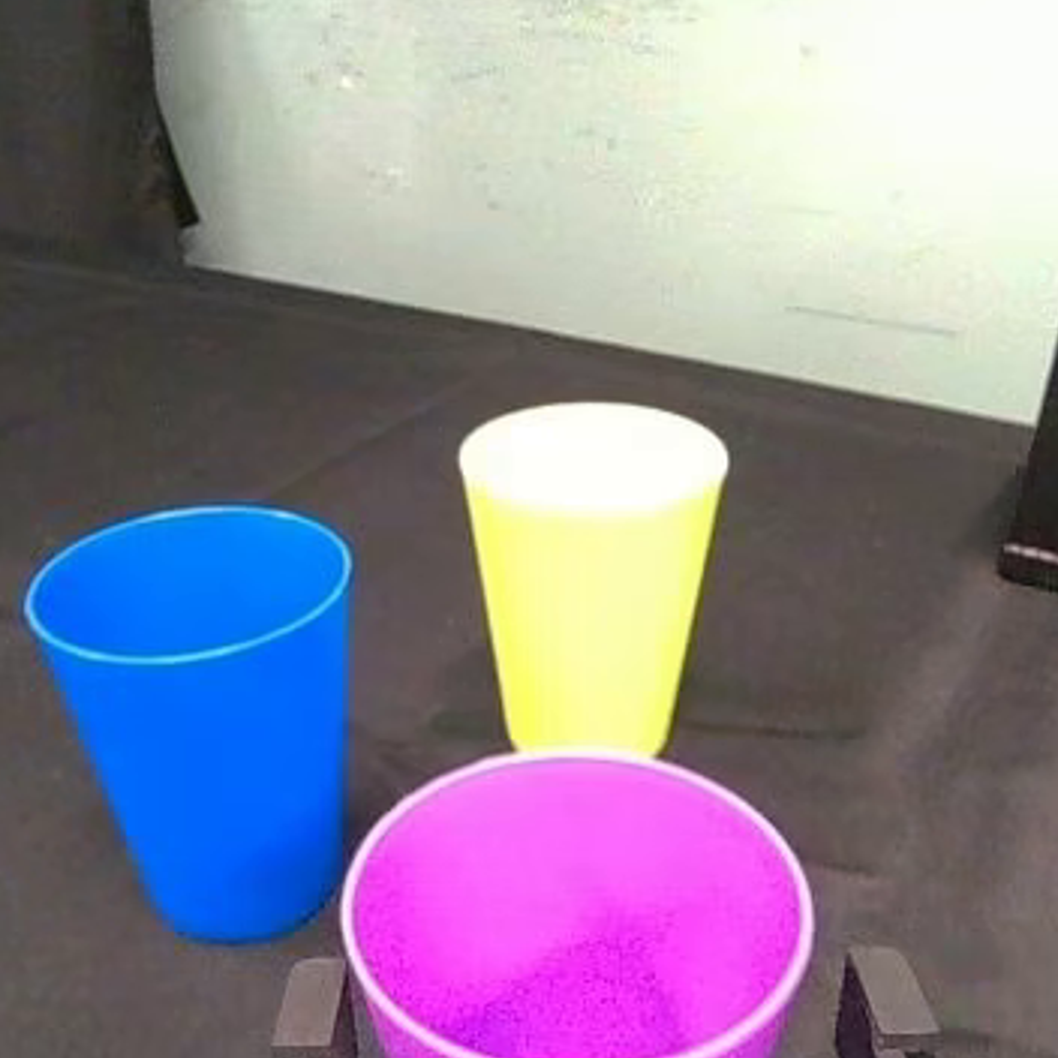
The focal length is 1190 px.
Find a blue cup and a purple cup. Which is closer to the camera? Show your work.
Blue cup: at (193, 629), depth ≈ 27.1 cm
Purple cup: at (581, 924), depth ≈ 20.2 cm
Comparison: 20.2 < 27.1
Closer to the camera: purple cup
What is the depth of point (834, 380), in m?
0.827
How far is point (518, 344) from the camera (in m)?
0.608
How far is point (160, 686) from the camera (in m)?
0.212
